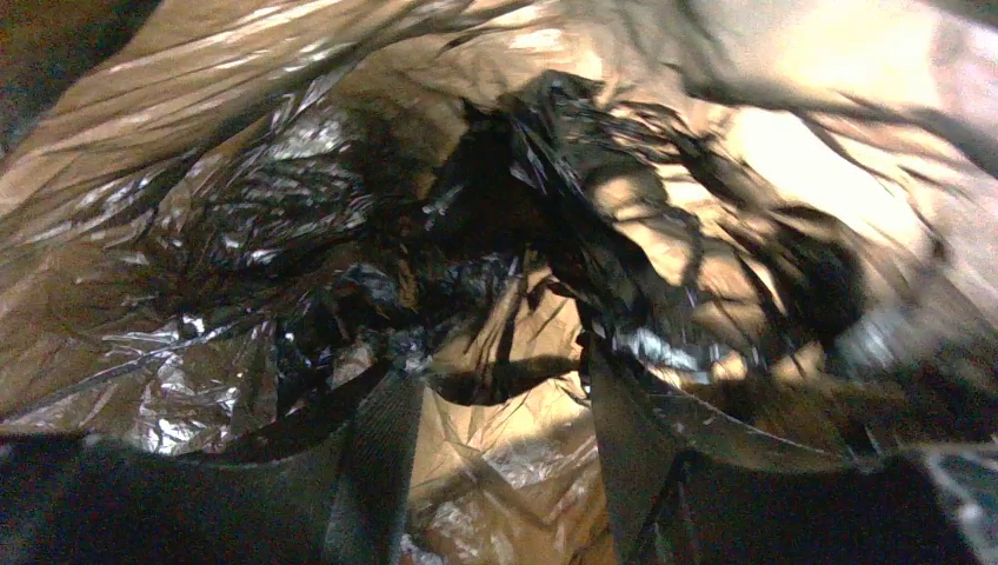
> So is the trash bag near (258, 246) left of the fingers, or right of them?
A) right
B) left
B
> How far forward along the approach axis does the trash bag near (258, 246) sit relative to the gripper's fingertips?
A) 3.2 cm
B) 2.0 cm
B
